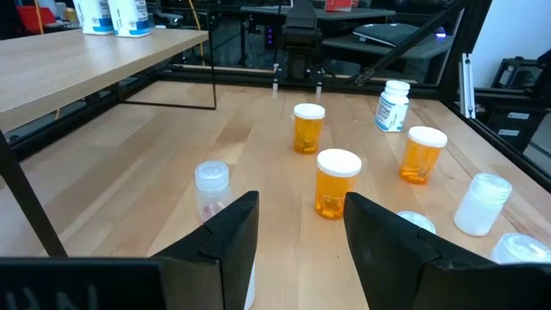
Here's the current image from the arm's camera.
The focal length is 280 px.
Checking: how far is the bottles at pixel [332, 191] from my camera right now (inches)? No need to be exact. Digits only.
11
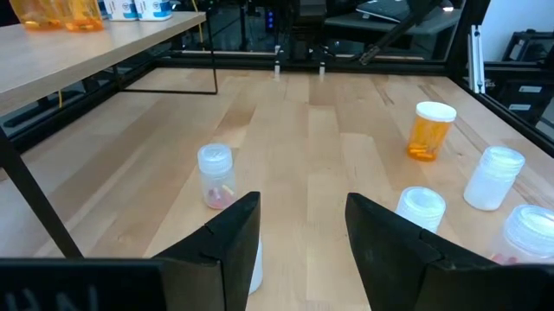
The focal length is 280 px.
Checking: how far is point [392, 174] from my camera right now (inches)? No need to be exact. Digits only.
14
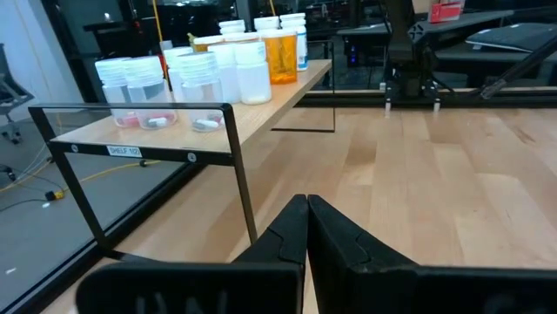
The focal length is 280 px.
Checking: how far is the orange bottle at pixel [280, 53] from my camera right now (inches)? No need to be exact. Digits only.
14
